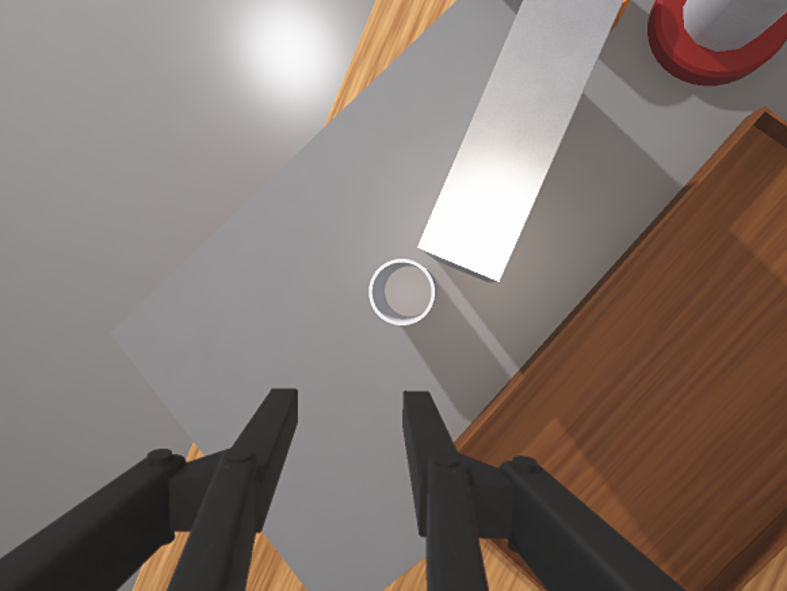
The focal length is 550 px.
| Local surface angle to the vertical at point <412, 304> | 90 deg |
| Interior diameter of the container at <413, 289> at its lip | 0.04m |
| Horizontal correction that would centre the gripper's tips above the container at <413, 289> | 0.03m |
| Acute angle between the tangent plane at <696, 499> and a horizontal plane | 0 deg |
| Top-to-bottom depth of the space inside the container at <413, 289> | 0.05m |
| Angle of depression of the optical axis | 82 deg |
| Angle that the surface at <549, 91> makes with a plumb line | 90 deg |
